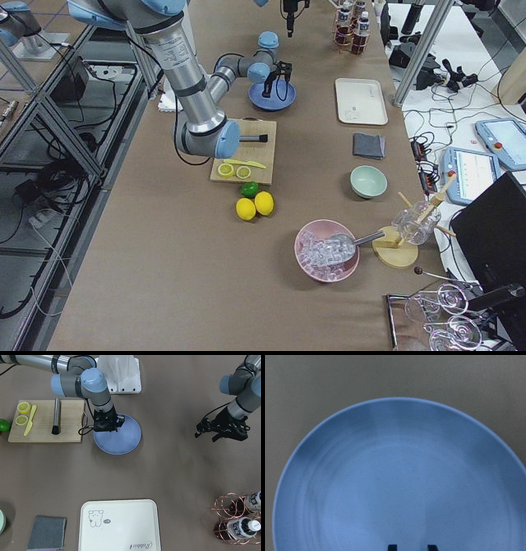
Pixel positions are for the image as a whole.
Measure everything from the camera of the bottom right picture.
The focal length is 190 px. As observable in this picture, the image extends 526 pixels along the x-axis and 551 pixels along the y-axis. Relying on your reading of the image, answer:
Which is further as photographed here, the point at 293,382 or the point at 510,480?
the point at 293,382

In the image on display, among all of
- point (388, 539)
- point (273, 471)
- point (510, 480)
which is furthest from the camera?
point (273, 471)

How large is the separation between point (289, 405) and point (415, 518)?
17.5 cm

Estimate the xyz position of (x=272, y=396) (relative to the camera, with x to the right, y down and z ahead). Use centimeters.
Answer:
(-13.4, -6.1, 20.4)

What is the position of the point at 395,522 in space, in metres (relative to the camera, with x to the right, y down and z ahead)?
(-0.001, 0.067, 0.179)

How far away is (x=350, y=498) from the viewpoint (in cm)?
18.7

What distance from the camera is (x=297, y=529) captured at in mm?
182

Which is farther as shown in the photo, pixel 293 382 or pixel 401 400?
pixel 293 382

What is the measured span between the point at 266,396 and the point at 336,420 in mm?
105

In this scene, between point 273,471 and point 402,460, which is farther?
point 273,471

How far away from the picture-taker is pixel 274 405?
0.203 meters

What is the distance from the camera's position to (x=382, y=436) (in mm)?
177

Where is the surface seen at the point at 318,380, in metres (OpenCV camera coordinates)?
(-0.080, -0.074, 0.194)

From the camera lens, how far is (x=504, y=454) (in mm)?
151

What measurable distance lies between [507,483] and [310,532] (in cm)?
18.6

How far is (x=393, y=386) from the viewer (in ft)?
0.592

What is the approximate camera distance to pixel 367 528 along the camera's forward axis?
184 mm

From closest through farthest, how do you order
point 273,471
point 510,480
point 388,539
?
point 510,480, point 388,539, point 273,471

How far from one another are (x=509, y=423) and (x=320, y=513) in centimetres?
19.5

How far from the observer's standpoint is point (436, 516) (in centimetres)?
17.2

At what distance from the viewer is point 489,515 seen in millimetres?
165

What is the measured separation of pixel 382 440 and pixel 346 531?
3.85 inches

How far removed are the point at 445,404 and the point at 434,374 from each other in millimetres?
29
